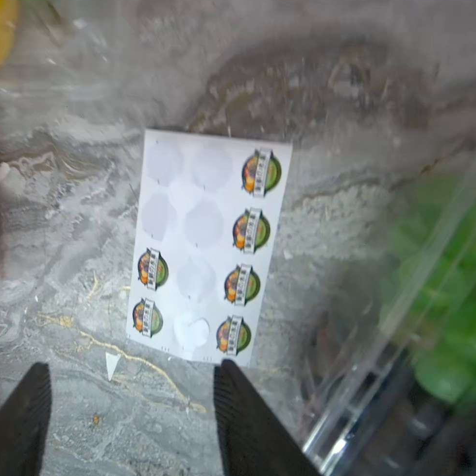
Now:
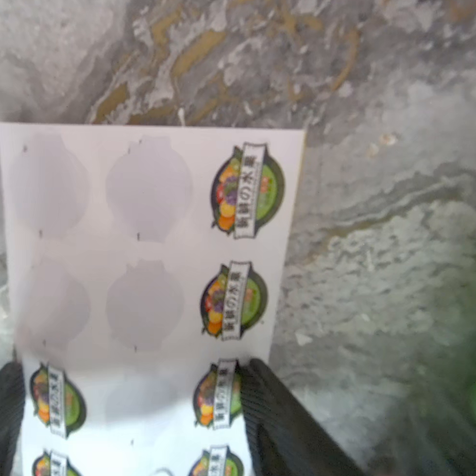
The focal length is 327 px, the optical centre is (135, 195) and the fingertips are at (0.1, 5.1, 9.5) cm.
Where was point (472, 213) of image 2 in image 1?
[386, 193]
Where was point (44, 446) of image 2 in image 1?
[142, 296]
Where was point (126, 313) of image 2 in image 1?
[194, 226]
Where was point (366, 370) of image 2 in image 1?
[325, 281]
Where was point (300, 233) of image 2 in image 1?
[288, 195]
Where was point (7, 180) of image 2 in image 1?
[146, 155]
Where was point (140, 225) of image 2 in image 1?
[206, 183]
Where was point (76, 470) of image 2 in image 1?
[157, 310]
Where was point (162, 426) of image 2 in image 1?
[206, 293]
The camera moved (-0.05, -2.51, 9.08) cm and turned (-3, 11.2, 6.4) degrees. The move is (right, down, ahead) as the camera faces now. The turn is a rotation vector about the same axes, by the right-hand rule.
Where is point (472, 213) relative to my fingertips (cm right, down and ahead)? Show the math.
Same point in image 1: (386, 193)
Lens distortion: small
With the camera's turn undone = (386, 193) rotated by (3, -11.2, -6.4) degrees = (295, 155)
Parallax in x = 295 - 472 = -177 px
Pixels from centre = 295 - 135 = 160 px
Depth = (focal length × move right - pixels from centre × move ahead) / parallax = (327 × (-0.05) - 160 × 9.08) / (-177) = (-16.35 - 1452.8) / (-177) = -1469.15 / (-177) = 8.3 cm
Right of the camera = (x - centre x) × depth / focal length = (472 - 135) × 8.3 / 327 = 8.6 cm
Down from the camera = (y - centre y) × depth / focal length = (213 - 195) × 8.3 / 327 = 0.5 cm
Offset = (right, down, depth) - fingertips = (8.6, 0.5, 8.3) - (0.1, 5.1, 9.5) = (8.5, -4.6, -1.2) cm
Is that point where the fingertips would close? no
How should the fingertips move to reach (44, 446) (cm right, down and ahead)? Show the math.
Same point in image 1: (142, 296)
Lens distortion: small
With the camera's turn undone = (142, 296) rotated by (3, -11.2, -6.4) degrees = (88, 281)
Parallax in y = 281 - 446 = -165 px
Pixels from centre = 281 - 195 = 86 px
Depth = (focal length × move down - pixels from centre × move ahead) / parallax = (327 × (-2.51) - 86 × 9.08) / (-165) = (-820.77 - 780.88) / (-165) = -1601.65 / (-165) = 9.7 cm
Right of the camera ≈ -2.7 cm
Down from the camera ≈ 7.0 cm
Offset = (right, down, depth) - fingertips = (-2.7, 7.0, 9.7) - (0.1, 5.1, 9.5) = (-2.8, 1.9, 0.2) cm
Is that point where the fingertips would close? maybe
